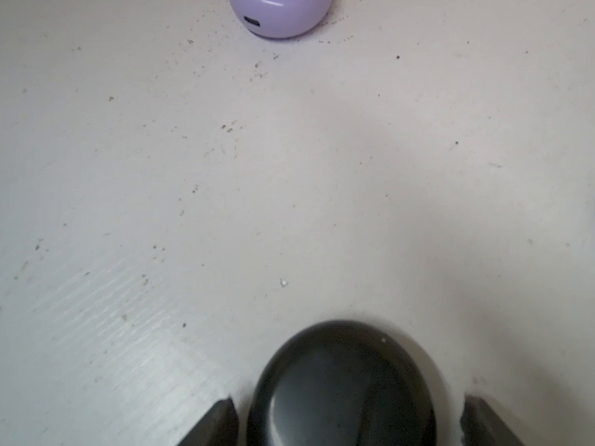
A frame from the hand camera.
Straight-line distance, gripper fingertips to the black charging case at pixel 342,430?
0.010m.
